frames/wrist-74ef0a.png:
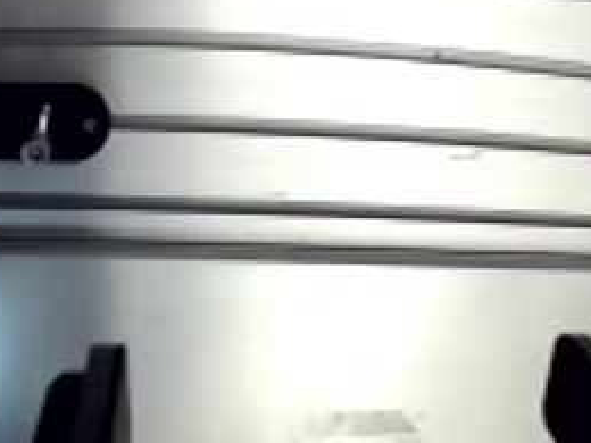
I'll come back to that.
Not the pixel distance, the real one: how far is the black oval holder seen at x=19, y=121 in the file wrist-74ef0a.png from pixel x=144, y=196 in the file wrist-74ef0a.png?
approximately 8.9 centimetres
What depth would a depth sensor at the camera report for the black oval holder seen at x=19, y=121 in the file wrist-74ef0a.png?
approximately 47.7 centimetres
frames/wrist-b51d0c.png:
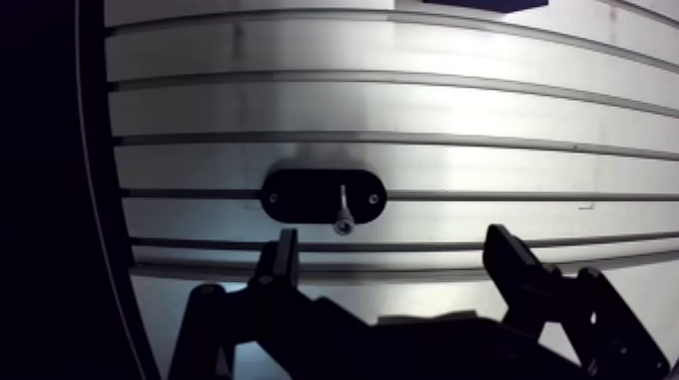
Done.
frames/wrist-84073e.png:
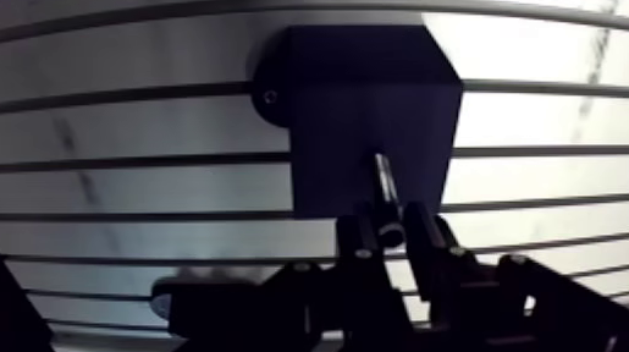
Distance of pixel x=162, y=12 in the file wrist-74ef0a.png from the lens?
approximately 48.2 centimetres
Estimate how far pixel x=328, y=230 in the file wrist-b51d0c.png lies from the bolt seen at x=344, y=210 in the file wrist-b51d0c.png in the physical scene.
approximately 5.5 centimetres
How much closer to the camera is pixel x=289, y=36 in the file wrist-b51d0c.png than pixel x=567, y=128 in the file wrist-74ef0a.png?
25.6 centimetres
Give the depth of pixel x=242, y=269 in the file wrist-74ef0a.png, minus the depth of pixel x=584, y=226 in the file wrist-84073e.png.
18.2 centimetres
